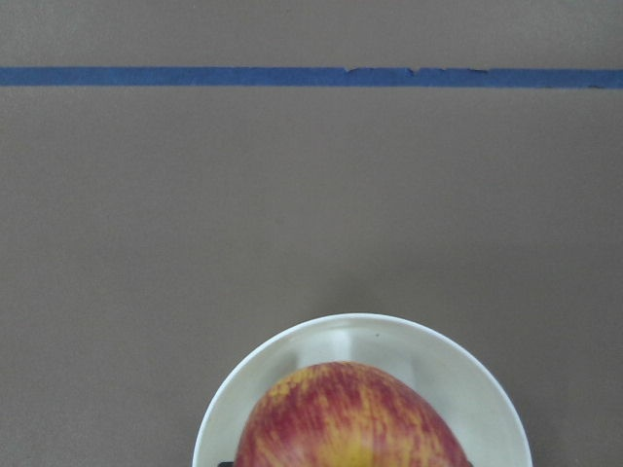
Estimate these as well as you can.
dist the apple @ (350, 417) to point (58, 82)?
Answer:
21.1 cm
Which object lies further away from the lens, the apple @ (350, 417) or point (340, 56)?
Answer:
Point (340, 56)
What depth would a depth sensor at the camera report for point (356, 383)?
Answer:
15.5 cm
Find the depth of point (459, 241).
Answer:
21.3 cm
